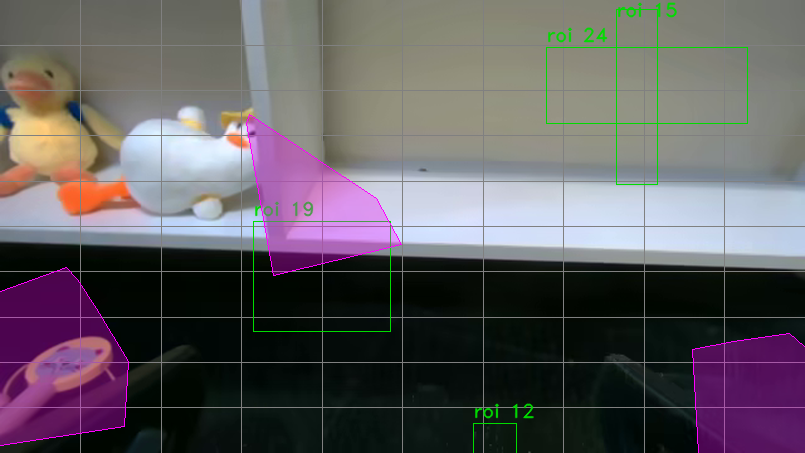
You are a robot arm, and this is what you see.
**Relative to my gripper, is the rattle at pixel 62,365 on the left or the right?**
left

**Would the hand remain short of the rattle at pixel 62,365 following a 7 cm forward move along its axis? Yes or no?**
yes

